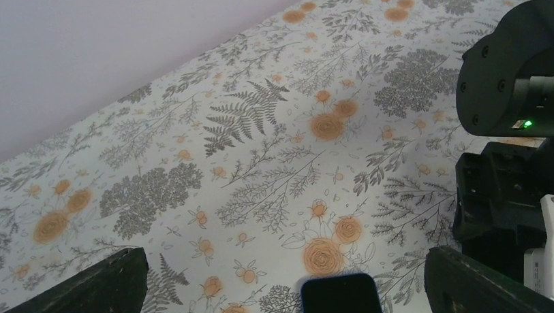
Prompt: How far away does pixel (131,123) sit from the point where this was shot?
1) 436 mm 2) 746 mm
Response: 1

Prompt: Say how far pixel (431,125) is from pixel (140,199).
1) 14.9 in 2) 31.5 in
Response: 1

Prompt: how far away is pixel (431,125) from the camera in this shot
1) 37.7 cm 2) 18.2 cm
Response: 1

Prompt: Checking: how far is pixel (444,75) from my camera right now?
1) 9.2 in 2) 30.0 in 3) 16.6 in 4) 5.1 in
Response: 3

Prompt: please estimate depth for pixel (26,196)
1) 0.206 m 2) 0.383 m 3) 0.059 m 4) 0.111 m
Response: 2

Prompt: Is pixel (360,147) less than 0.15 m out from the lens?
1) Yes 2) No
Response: 2

